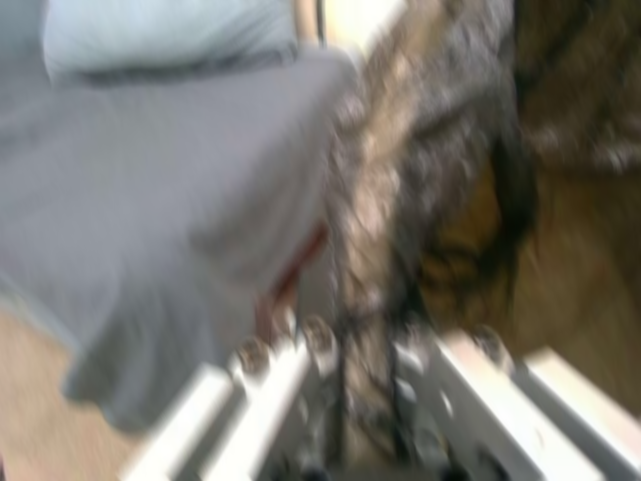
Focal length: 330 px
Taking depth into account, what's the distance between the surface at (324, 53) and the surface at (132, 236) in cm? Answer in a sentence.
In the real scene, the surface at (324, 53) and the surface at (132, 236) are separated by 62.3cm, point to point.
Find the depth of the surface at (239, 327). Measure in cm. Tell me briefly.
From the lens, the surface at (239, 327) is about 43.7cm away.
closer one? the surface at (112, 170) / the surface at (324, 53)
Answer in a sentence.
Comparing how far the surface at (112, 170) and the surface at (324, 53) are from the camera, the nearer is the surface at (112, 170).
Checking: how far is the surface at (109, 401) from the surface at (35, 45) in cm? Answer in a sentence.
In the real scene, the surface at (109, 401) and the surface at (35, 45) are separated by 134.0cm, point to point.
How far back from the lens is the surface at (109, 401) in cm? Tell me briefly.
The surface at (109, 401) appears at a camera distance of 33.4cm.
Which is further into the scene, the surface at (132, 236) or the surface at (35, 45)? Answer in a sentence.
Of the two, the surface at (132, 236) and the surface at (35, 45), the farther is the surface at (35, 45).
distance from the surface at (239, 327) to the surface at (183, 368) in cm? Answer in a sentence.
Going straight from the surface at (239, 327) to the surface at (183, 368) covers 8.4cm.
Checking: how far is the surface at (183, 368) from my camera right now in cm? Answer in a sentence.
The estimated depth of the surface at (183, 368) from the camera is 37.3cm.
